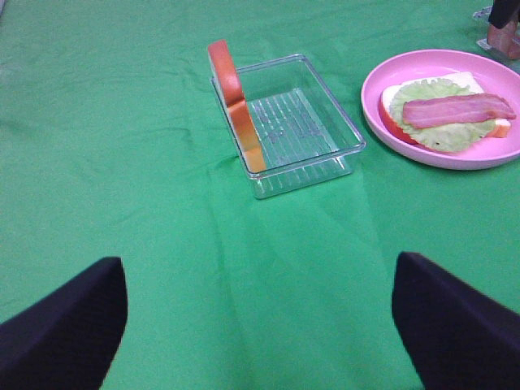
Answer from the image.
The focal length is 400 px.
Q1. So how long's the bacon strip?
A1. 0.128m

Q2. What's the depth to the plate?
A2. 0.534m

